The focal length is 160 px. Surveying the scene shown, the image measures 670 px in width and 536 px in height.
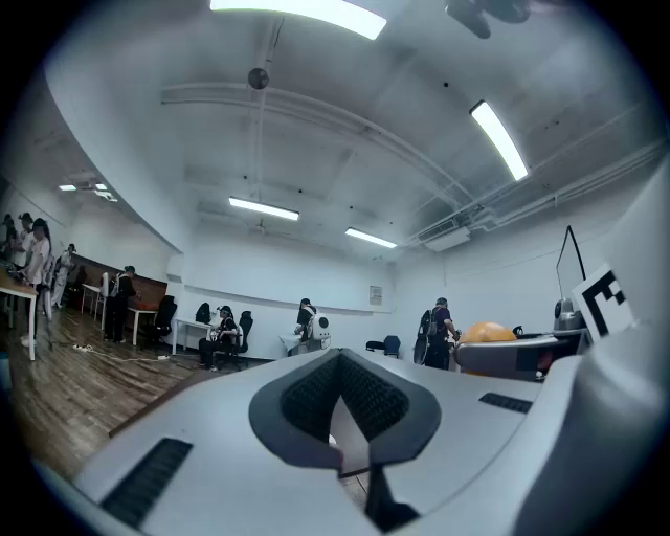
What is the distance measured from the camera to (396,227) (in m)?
3.95

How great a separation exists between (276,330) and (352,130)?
173.04 inches

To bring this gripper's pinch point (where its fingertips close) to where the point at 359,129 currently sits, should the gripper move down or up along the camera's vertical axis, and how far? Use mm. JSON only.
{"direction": "up", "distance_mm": 2018}

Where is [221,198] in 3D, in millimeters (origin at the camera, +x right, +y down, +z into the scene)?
(-2712, -1660, 2999)

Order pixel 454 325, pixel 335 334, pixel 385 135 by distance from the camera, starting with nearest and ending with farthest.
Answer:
pixel 385 135, pixel 454 325, pixel 335 334

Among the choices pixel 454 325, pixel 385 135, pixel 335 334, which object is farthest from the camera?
pixel 335 334

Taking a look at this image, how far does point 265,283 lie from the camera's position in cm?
386.0

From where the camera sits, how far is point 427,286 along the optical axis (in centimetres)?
404.7

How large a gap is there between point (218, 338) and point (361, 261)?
4332 millimetres

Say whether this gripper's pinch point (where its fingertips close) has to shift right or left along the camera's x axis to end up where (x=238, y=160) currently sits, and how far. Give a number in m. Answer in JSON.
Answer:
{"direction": "left", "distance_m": 1.829}

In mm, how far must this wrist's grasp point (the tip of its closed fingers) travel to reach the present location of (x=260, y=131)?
2735

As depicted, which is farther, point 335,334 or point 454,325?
point 335,334

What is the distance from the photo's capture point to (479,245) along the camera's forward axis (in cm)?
290.2

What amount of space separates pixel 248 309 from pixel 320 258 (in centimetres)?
240.0

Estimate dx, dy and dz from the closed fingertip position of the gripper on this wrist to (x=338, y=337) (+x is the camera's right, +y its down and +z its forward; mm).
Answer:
(-4, 1880, 4191)

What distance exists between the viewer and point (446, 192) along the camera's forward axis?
249.1cm

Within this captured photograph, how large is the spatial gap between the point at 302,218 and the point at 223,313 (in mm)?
2828

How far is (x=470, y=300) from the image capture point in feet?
9.55

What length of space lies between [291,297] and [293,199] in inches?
95.96

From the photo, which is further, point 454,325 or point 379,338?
point 379,338

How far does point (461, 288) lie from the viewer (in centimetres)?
317.6

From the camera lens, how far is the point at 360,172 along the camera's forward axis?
8.336ft

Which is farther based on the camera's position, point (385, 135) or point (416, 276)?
point (416, 276)

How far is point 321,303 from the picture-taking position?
14.129 feet

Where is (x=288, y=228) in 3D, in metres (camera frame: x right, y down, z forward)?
(-1.399, -1.151, 4.236)

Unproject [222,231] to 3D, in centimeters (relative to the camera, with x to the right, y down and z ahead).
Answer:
(-311.1, -102.1, 363.7)

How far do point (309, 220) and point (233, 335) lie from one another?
10.254ft
